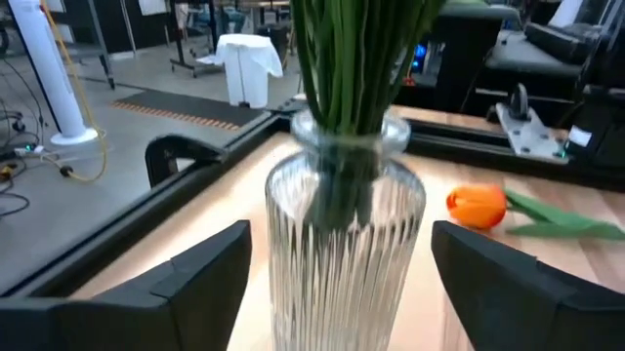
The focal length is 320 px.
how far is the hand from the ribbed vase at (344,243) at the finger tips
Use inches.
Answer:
Estimated at 0.7in.
